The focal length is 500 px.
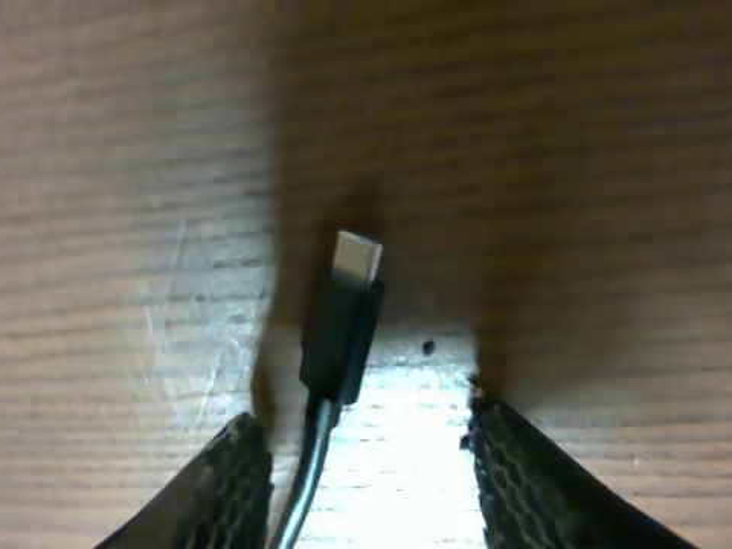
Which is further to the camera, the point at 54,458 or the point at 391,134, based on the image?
the point at 54,458

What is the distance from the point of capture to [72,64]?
0.074m

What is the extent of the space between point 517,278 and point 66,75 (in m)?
0.078

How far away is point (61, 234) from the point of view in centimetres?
8.5

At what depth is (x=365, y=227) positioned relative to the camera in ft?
0.264

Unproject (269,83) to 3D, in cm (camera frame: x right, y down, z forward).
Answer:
(-1.4, -2.8, 7.3)

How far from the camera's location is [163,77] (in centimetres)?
7.4

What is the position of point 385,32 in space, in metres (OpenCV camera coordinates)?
(0.003, -0.034, 0.070)

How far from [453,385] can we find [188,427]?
54 millimetres

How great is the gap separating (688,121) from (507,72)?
0.027 metres

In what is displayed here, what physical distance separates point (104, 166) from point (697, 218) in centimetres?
9.4

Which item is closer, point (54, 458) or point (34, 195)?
point (34, 195)

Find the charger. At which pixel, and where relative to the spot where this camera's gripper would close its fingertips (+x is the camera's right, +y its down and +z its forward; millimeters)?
(340,330), offset (-2, -25, -11)

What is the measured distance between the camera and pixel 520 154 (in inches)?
2.92

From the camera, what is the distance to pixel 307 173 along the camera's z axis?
0.255 feet

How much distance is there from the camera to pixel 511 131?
0.073 metres

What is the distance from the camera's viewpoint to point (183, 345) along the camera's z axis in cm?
9.2
